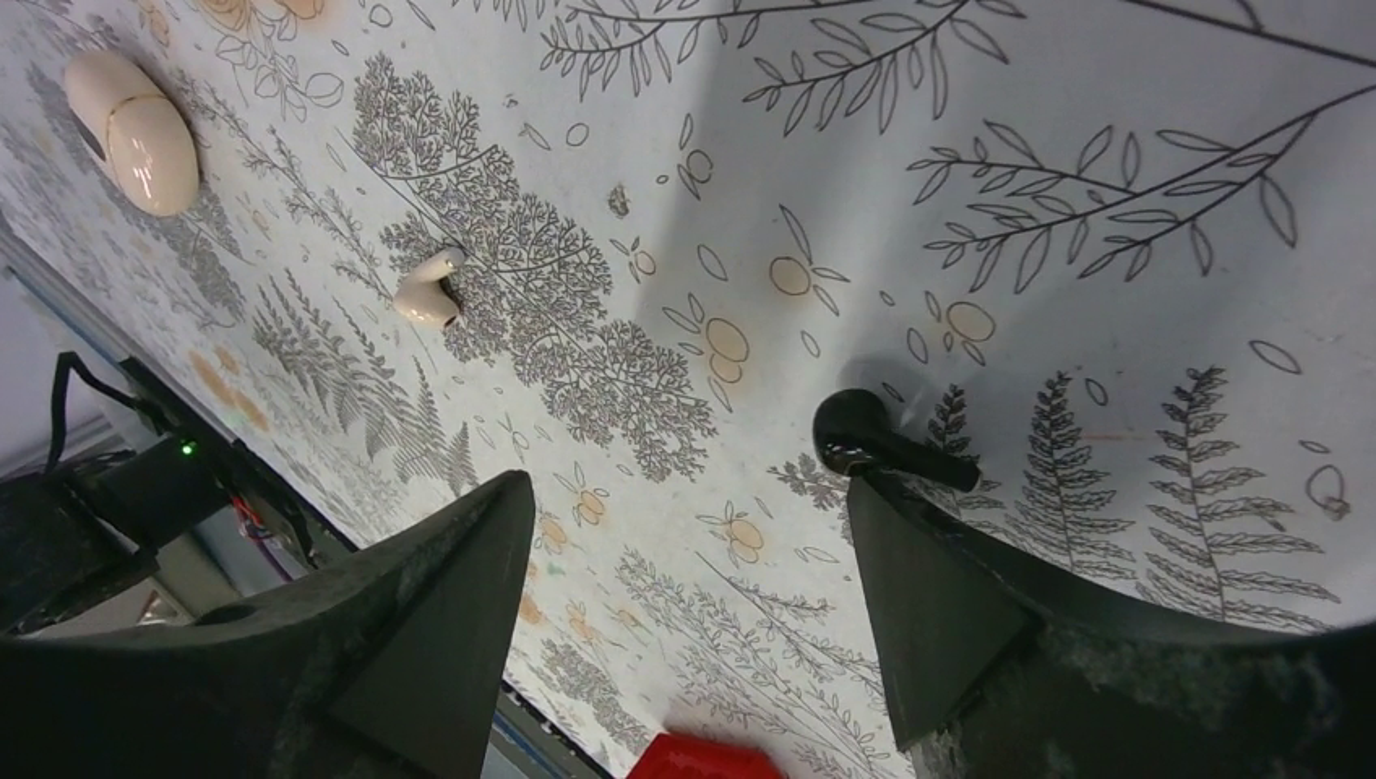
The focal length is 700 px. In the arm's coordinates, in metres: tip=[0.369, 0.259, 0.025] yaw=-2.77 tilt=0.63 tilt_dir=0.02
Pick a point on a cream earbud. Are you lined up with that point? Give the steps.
Cream earbud: pixel (422, 299)
Spot straight below the gripper: (744, 427)
Gap right in the image ≈ -0.102 m
Gap up in the image ≈ 0.005 m
Image right, in the arm's axes = (cos(yaw), sin(yaw)) = (cos(-2.77), sin(-2.77)) = (-0.932, -0.363)
Image up, in the arm's axes = (-sin(yaw), cos(yaw)) = (0.363, -0.932)
Move = gap right * image right + gap up * image up = -0.102 * (-0.932, -0.363) + 0.005 * (0.363, -0.932) = (0.097, 0.032) m
Goal = tip + move = (0.369, 0.259) + (0.097, 0.032) = (0.466, 0.291) m
Length of the move = sqrt(0.097^2 + 0.032^2) = 0.102 m
Lined up (within 0.02 m)? 0.102 >= 0.02, so no
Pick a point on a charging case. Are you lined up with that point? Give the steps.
Charging case: pixel (130, 125)
Spot straight below the gripper: (744, 427)
Gap right in the image ≈ -0.227 m
Gap up in the image ≈ 0.036 m
Image right, in the arm's axes = (cos(yaw), sin(yaw)) = (cos(-2.77), sin(-2.77)) = (-0.932, -0.363)
Image up, in the arm's axes = (-sin(yaw), cos(yaw)) = (0.363, -0.932)
Move = gap right * image right + gap up * image up = -0.227 * (-0.932, -0.363) + 0.036 * (0.363, -0.932) = (0.225, 0.049) m
Goal = tip + move = (0.369, 0.259) + (0.225, 0.049) = (0.594, 0.308) m
Length of the move = sqrt(0.225^2 + 0.049^2) = 0.230 m
Lined up (within 0.02 m)? 0.230 >= 0.02, so no
